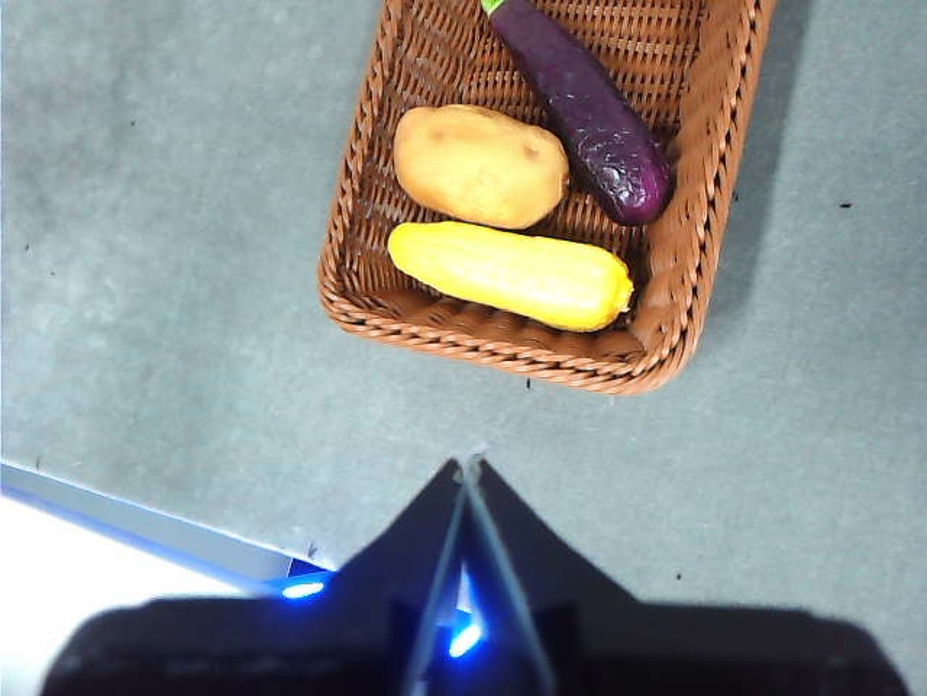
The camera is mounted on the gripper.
Which side edge of the image is the dark purple eggplant not close to, left or right?
[A] left [B] right
Answer: [A]
If a robot sorting these two by position mixed up its rule and ordered them right-to-left instead of left-to-right, which comes first, the dark purple eggplant or the orange-brown potato?
[A] the orange-brown potato [B] the dark purple eggplant
Answer: [B]
